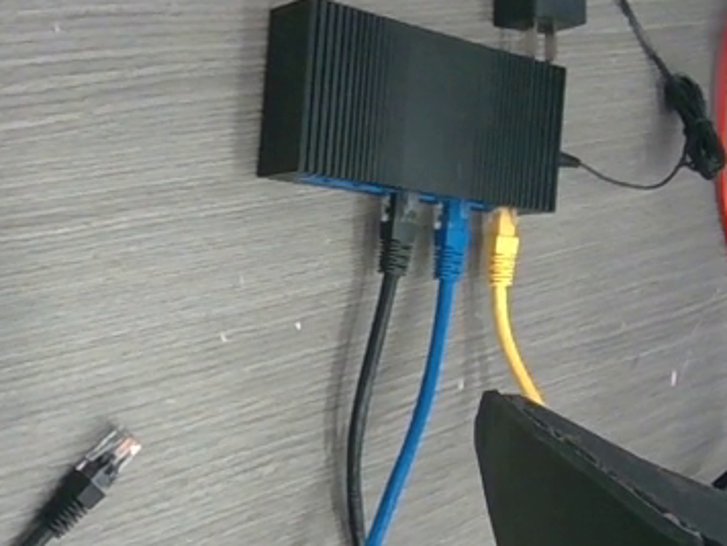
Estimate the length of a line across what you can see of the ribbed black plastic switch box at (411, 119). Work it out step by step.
Physical span ≈ 6.5 cm
Opposite edges: (402, 191), (423, 29)
Span in pixels = sqrt((423 - 402)^2 + (191 - 29)^2) = 163 px
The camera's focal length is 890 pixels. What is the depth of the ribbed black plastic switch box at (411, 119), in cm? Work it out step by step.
Depth = focal length * physical span / span in pixels = 890 * 6.5 / 163 = 35.5 cm
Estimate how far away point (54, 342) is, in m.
0.31
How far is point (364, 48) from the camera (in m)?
0.33
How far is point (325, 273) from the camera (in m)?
0.36
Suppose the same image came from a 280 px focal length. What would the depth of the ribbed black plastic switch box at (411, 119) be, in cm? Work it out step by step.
Depth = focal length * physical span / span in pixels = 280 * 6.5 / 163 = 11.2 cm
